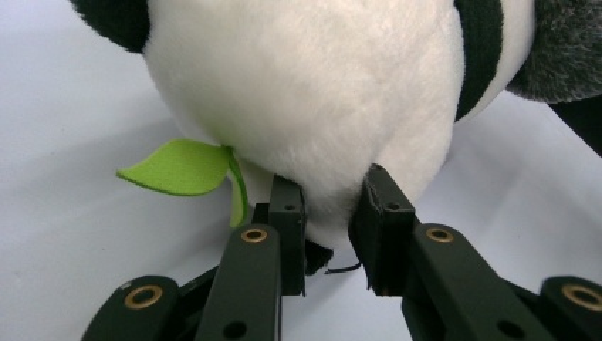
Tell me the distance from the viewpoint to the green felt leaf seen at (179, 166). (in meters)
0.081 meters

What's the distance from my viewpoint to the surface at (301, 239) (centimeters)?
7.8 centimeters

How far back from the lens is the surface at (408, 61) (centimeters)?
10.2 centimeters

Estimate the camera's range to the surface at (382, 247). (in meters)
0.076 meters

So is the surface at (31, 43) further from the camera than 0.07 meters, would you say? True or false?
true

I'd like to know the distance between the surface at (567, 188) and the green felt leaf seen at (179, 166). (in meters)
0.395 meters

